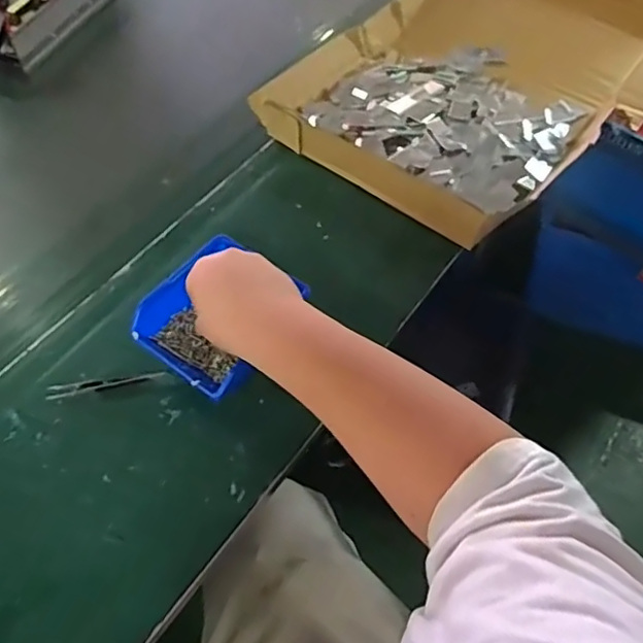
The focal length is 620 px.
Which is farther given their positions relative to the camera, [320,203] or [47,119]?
[47,119]

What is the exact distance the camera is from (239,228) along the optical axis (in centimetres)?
71.1

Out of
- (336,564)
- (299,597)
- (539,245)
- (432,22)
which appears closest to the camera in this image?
(299,597)

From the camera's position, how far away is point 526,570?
0.299m

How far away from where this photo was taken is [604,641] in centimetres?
24.4

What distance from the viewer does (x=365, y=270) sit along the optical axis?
0.682 meters

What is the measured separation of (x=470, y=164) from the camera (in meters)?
0.712

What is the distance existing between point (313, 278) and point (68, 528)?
33.9cm

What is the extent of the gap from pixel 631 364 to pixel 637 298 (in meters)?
0.157

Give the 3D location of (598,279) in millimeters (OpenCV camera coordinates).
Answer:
(652, -98, 1459)

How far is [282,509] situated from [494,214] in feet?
1.327

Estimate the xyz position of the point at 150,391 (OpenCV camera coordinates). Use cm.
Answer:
(-16.3, 6.7, 59.3)

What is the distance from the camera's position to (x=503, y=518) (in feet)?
1.141

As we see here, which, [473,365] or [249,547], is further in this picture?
[473,365]

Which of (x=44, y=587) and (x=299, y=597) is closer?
(x=44, y=587)

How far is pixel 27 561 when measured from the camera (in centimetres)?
50.7

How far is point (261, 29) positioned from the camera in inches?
41.92

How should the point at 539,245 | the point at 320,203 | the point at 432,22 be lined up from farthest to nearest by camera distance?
the point at 539,245, the point at 432,22, the point at 320,203

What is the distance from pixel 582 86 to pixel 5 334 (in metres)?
0.799

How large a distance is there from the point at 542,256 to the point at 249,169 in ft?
3.286

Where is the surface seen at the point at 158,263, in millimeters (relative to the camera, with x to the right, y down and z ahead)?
(-181, -64, 686)

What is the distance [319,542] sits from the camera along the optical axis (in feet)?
2.206

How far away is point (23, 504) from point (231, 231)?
0.348m
